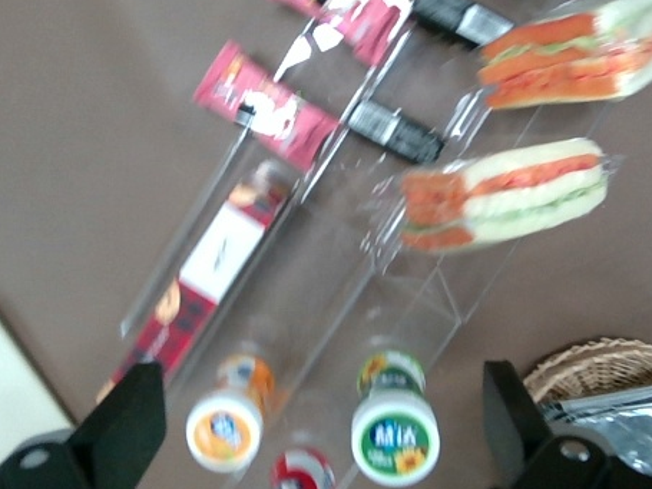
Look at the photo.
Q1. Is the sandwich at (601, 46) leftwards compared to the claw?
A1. no

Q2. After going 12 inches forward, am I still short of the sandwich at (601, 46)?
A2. no

